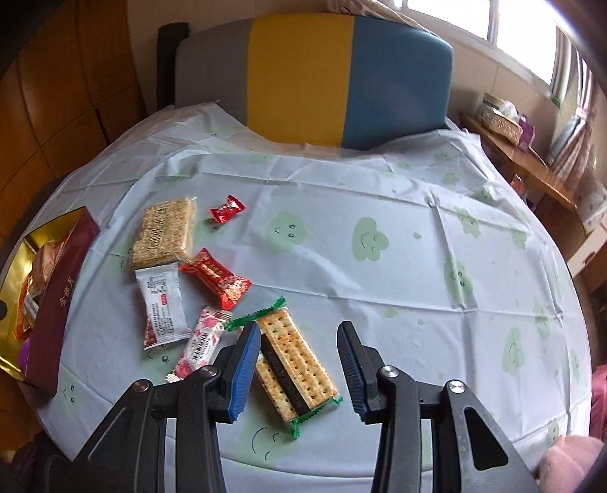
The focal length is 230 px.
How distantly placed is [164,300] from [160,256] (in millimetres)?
51

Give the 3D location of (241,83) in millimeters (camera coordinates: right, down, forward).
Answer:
(-211, -683, 660)

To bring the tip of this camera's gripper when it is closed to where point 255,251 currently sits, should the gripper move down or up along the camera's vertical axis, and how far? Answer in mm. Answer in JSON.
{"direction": "up", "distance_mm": 51}

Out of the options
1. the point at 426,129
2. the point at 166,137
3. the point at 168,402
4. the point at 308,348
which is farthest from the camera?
the point at 426,129

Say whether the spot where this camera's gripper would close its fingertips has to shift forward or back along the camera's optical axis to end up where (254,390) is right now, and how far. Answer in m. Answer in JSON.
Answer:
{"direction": "forward", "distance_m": 0.039}

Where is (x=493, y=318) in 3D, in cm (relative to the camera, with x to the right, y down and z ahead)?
(23.1, 6.3, 19.8)

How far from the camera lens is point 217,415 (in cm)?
6.0

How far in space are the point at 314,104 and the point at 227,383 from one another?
2.830ft

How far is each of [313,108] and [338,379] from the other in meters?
0.83

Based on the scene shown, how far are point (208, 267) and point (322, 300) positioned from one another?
0.12 meters

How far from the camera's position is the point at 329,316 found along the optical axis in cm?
21.0

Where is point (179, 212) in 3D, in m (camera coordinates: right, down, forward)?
(-0.147, -0.065, 0.257)

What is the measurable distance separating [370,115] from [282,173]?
573 mm

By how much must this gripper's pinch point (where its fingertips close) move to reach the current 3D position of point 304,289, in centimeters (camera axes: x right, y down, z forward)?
(0.5, -1.3, 9.6)

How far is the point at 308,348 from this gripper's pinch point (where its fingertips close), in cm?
5.6

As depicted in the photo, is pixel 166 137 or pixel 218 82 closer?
pixel 166 137

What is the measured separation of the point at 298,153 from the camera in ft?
2.34

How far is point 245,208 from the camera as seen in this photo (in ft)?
0.94

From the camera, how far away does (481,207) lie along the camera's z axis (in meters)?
0.31

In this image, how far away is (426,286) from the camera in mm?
227

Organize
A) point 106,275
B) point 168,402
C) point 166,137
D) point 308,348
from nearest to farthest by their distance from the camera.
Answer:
1. point 168,402
2. point 308,348
3. point 106,275
4. point 166,137

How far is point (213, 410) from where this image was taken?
2.36 inches

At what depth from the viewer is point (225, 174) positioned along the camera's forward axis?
32.6 cm

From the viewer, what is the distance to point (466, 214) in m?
0.30

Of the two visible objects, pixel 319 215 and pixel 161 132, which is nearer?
pixel 319 215

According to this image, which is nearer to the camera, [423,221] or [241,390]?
[241,390]

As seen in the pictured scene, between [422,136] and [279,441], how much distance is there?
0.85 m
